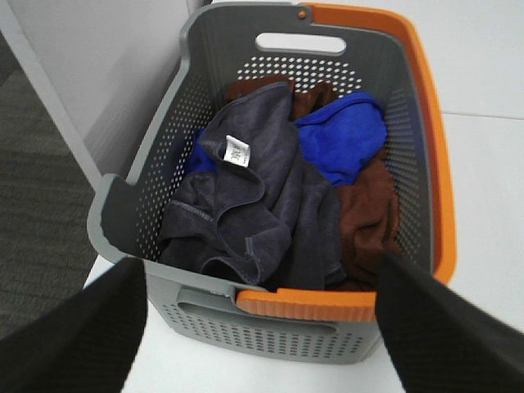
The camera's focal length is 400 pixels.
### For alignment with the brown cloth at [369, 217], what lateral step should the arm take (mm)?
Estimate: 114 millimeters right.

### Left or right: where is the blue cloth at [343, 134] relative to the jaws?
Pretty sure it's right.

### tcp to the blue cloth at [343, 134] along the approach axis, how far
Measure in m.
About 0.378 meters along the axis.

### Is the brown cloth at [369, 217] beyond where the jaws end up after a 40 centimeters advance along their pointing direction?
no

